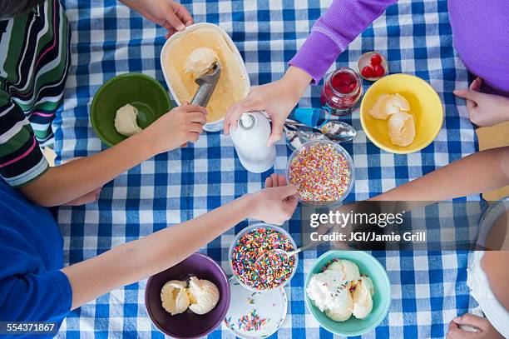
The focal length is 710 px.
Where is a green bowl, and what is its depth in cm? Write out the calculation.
Position in the image: (123, 96)
Opposite edges: (91, 122), (162, 87)
Size in pixels = sqrt((162 - 91)**2 + (122 - 87)**2) = 79 px
Actual size ~ 13.9 cm
Depth = focal length * actual size / size in pixels = 710 * 13.9 / 79 = 124.9 cm
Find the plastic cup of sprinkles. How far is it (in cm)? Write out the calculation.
Position in the image: (321, 172)
Opposite edges: (292, 153), (349, 191)
Size in pixels = sqrt((349 - 292)**2 + (191 - 153)**2) = 69 px
Actual size ~ 11.9 cm
Depth = focal length * actual size / size in pixels = 710 * 11.9 / 69 = 122.4 cm
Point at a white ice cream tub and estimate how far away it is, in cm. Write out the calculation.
Position in the image: (231, 46)
Opposite edges: (187, 27), (222, 128)
Size in pixels = sqrt((222 - 187)**2 + (128 - 27)**2) = 107 px
Actual size ~ 18.6 cm
Depth = focal length * actual size / size in pixels = 710 * 18.6 / 107 = 123.4 cm
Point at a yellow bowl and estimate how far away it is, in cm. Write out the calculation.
Position in the image: (417, 108)
Opposite edges: (360, 112), (442, 112)
Size in pixels = 442 - 360 = 82 px
Actual size ~ 14.2 cm
Depth = focal length * actual size / size in pixels = 710 * 14.2 / 82 = 123.0 cm
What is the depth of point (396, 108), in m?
1.21
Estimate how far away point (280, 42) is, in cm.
128.3
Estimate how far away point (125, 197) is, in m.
1.26
